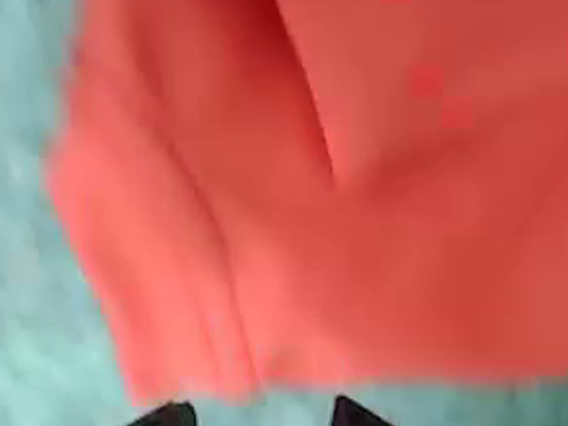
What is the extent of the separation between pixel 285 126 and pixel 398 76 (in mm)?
23

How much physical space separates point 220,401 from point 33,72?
80mm

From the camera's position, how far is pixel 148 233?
0.172 meters

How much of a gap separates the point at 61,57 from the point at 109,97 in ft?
0.036

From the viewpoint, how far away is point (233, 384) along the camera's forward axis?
18.8 cm

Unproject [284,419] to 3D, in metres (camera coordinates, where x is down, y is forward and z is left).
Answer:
(0.046, 0.193, 0.000)

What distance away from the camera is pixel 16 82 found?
15.8 centimetres

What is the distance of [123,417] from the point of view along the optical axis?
18.9 centimetres

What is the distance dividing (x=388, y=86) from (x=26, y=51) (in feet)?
0.214

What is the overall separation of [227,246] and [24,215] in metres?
0.040

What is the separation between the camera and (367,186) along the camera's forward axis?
0.171 metres

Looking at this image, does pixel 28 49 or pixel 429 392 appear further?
pixel 429 392

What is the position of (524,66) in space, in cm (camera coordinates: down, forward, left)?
(-2.6, 16.3, -4.4)

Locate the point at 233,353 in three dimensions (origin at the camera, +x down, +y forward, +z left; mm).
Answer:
(30, 184, 11)

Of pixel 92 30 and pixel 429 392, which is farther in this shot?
pixel 429 392

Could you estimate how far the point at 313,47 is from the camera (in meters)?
0.159

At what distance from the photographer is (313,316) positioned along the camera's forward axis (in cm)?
17.7

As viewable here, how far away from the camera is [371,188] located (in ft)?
0.561

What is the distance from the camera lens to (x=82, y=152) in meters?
0.165

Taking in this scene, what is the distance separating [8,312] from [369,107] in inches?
3.27
